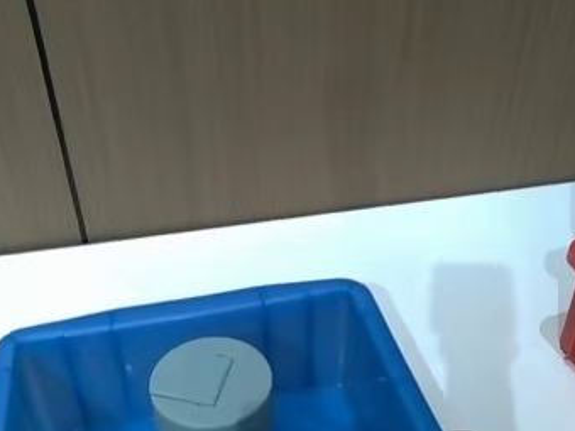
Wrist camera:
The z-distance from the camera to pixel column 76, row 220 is 481 mm.
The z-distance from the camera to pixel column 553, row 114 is 529 mm.
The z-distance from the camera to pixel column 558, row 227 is 513 mm.
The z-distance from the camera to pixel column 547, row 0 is 475 mm.
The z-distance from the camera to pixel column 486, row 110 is 512 mm.
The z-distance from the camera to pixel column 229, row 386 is 259 mm.
